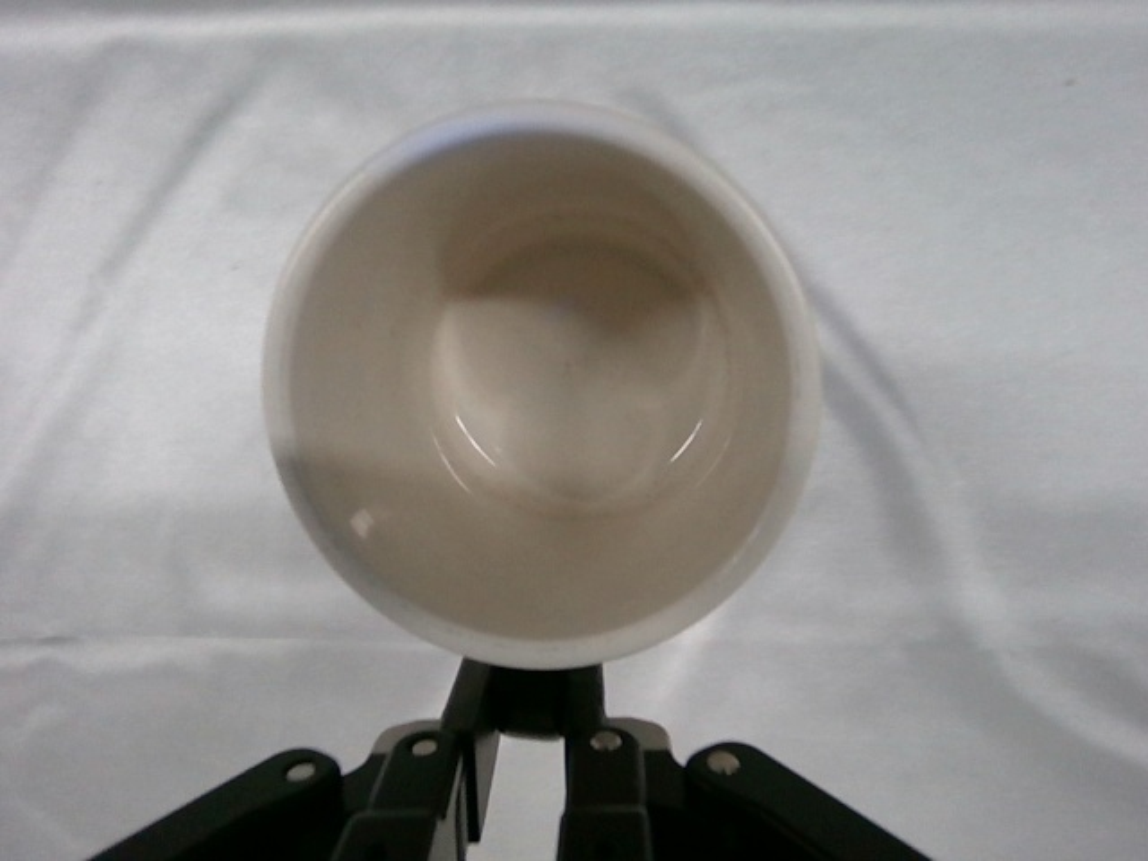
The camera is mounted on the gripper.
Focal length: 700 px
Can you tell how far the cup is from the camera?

Roughly 8.1 in.

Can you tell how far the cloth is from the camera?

Roughly 12.6 in.

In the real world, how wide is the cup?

Roughly 4.3 in.

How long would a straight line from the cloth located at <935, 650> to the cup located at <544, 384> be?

Roughly 9.5 in.

